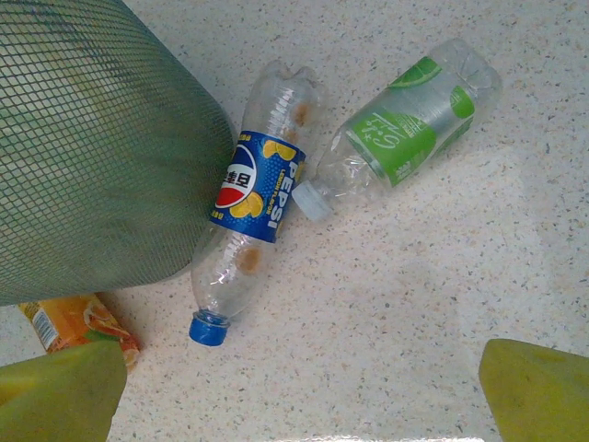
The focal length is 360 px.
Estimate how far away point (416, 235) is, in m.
0.287
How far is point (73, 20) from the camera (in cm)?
16.1
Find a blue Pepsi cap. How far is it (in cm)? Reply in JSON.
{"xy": [209, 327], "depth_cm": 28.6}
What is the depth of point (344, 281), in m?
0.300
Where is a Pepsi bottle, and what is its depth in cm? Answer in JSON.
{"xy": [285, 106], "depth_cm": 27.7}
